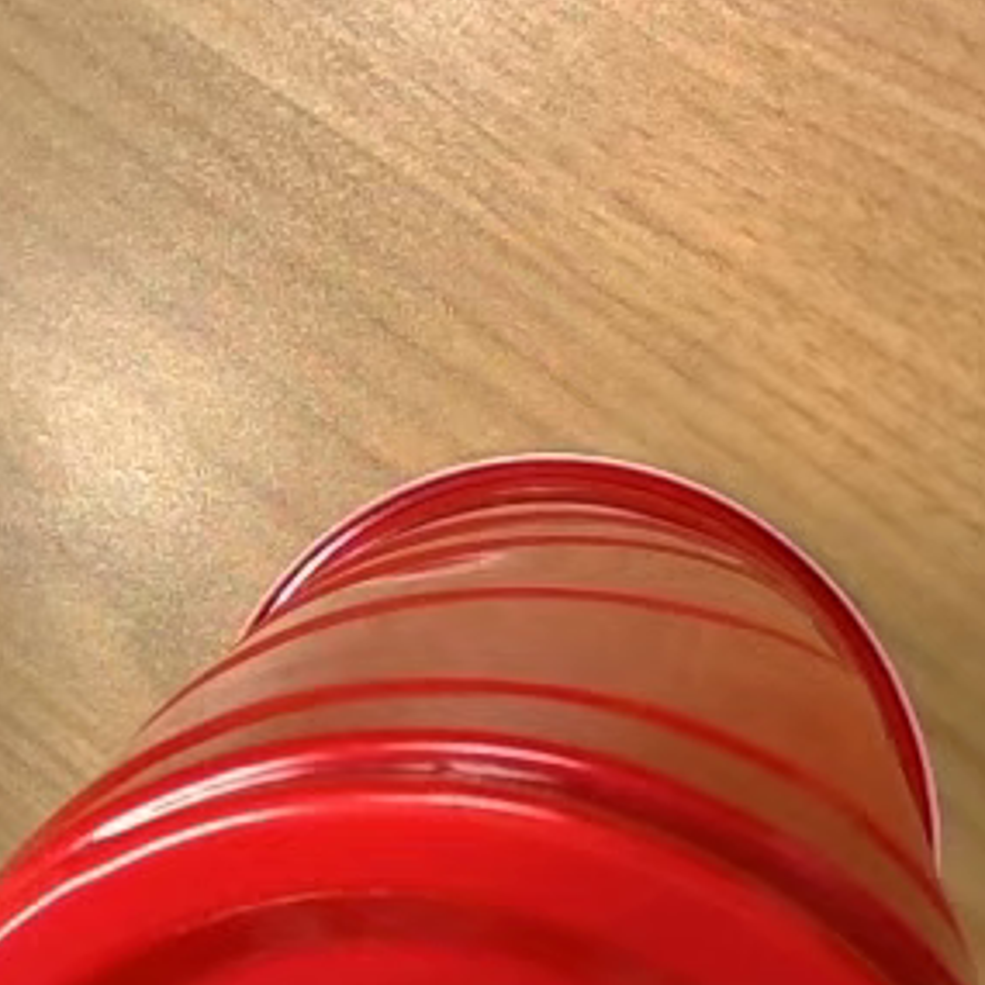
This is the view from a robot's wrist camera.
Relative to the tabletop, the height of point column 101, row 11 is 0.0 centimetres.
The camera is 17.2 centimetres above the tabletop.
